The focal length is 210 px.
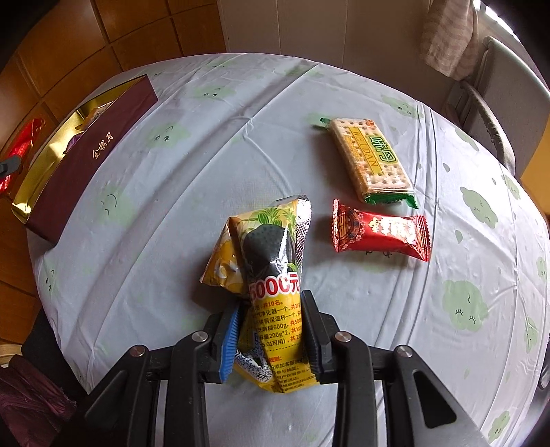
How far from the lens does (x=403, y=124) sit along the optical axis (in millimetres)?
190

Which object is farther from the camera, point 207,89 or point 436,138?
point 207,89

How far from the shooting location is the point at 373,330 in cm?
11.3

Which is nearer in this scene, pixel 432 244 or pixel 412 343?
pixel 412 343

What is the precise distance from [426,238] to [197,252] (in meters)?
0.164

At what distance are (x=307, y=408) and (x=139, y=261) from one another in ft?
0.500

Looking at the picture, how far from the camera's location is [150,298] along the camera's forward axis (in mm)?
125

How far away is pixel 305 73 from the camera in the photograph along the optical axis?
23.9 centimetres

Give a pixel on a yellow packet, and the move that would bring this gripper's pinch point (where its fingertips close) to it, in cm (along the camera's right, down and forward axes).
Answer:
(272, 275), offset (0.0, -2.1, -3.7)

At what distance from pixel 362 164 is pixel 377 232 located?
0.183 ft

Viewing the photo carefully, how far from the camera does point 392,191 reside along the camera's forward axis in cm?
13.1

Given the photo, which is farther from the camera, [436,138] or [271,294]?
[436,138]

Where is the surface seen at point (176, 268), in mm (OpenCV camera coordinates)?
(-64, 19, 134)

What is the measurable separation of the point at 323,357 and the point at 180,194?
153 mm

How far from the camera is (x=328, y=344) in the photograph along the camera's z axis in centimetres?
7.1

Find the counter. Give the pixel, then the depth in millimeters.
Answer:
(206,172), 166 millimeters

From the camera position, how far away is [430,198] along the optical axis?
15.0 cm

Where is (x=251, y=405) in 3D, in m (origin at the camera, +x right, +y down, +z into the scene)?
(-0.011, 0.098, 0.097)

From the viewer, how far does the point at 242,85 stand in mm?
231
